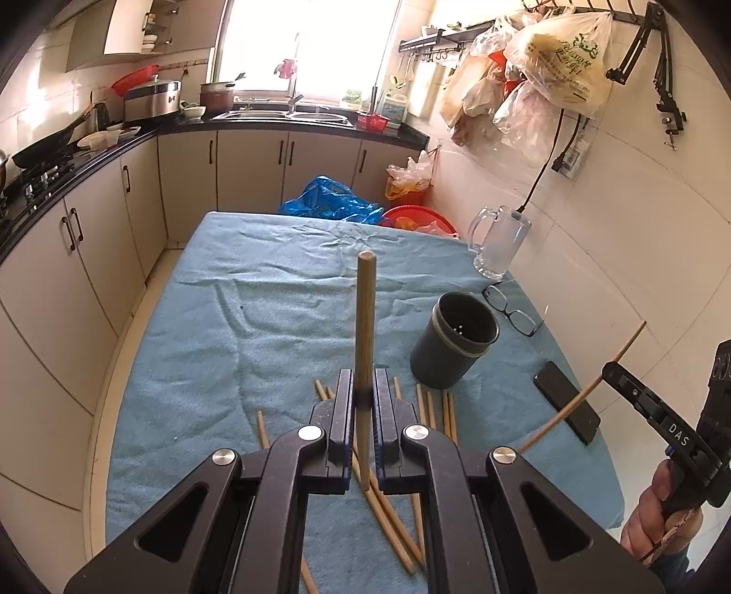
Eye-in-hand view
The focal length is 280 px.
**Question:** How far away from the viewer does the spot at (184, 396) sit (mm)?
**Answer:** 249mm

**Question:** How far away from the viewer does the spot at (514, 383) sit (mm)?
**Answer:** 376mm

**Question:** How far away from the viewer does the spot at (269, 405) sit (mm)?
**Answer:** 274mm

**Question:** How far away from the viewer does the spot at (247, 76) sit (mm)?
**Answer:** 1276mm

